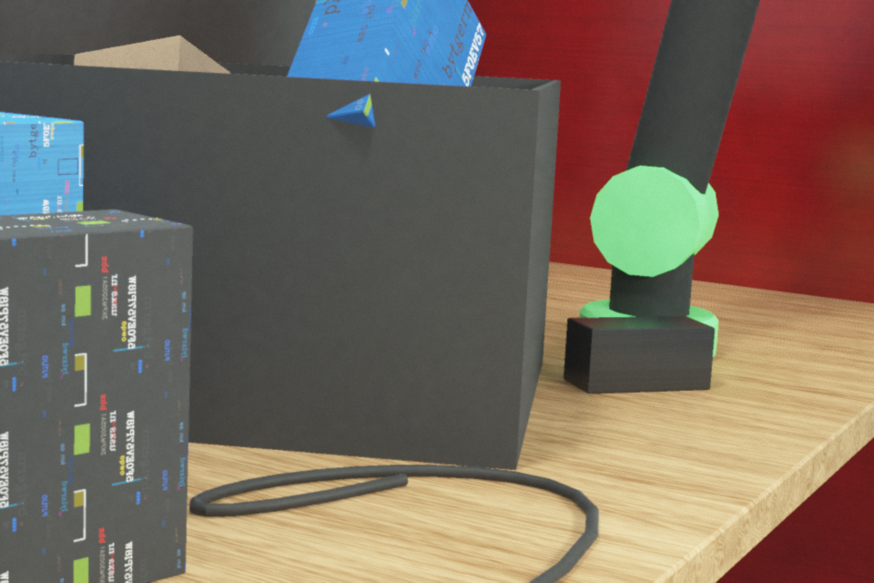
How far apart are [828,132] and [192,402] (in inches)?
34.33

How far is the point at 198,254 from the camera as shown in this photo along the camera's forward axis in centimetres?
83.5

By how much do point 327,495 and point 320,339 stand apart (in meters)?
0.114

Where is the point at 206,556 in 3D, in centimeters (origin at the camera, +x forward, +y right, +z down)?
(67.1, -10.9, 12.5)

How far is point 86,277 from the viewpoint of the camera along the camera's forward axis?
58.7cm

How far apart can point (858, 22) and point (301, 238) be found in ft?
2.771

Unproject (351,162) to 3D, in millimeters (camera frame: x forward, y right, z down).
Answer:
(815, -49, -74)

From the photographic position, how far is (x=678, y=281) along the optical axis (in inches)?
45.08

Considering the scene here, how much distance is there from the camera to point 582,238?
5.370 ft

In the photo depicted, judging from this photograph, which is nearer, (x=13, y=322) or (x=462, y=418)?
(x=13, y=322)

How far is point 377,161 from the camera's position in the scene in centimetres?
81.3

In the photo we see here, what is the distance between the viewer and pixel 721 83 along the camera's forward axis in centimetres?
111.0

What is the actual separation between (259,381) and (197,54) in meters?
0.263

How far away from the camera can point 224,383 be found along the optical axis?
0.846 metres

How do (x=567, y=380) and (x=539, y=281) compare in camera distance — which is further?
(x=567, y=380)

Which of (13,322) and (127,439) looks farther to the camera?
(127,439)

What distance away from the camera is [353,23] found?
856mm
